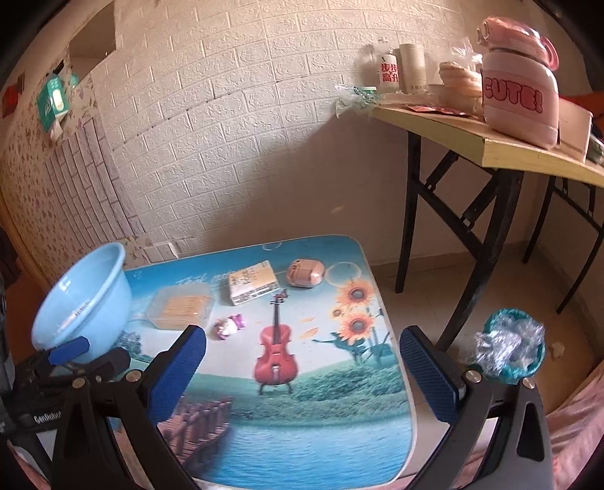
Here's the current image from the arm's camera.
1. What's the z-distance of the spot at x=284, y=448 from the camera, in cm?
Approx. 14.7 centimetres
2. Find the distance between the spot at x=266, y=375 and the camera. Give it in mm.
Approx. 208 millimetres
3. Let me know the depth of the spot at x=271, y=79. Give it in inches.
Approx. 20.6 inches
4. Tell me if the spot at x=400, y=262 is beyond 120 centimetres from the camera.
Nope
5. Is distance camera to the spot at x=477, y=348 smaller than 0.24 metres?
Nope
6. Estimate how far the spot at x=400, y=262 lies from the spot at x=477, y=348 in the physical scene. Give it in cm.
Approx. 48.1 centimetres
